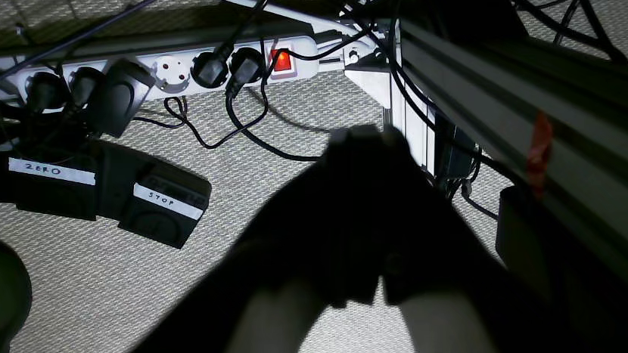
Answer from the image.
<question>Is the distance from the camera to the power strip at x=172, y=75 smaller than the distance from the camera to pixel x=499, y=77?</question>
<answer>no</answer>
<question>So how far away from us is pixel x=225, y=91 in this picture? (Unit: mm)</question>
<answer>about 555 millimetres</answer>
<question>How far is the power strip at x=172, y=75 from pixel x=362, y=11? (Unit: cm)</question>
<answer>about 23.2 centimetres</answer>
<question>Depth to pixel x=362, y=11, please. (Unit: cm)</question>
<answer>about 46.4 centimetres</answer>
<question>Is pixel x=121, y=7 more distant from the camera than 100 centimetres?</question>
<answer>no</answer>
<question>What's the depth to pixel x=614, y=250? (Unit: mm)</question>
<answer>about 147 millimetres</answer>
